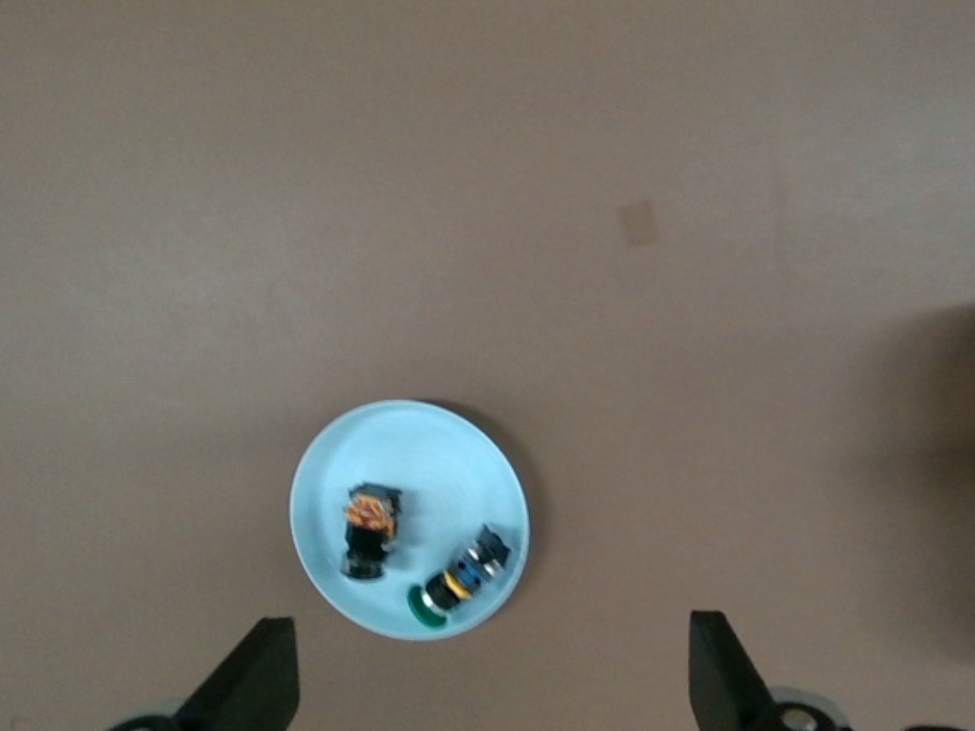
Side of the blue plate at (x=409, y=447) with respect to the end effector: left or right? In this image, the blue plate at (x=409, y=447) sits on the gripper's left.
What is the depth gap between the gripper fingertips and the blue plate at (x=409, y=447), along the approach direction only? Along the tool axis, the blue plate at (x=409, y=447) sits beyond the tool tip by 340 mm.
